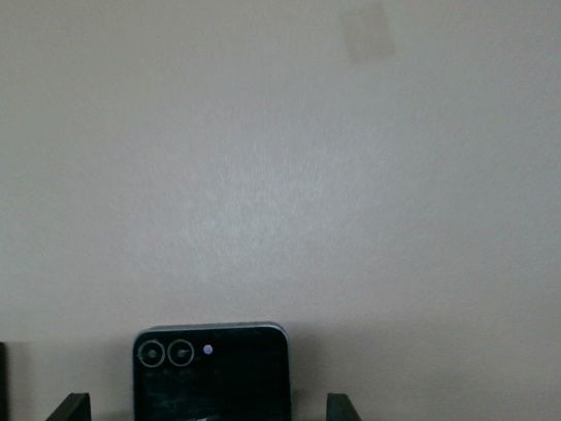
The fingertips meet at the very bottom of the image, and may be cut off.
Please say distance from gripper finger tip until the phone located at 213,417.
0.007 m.
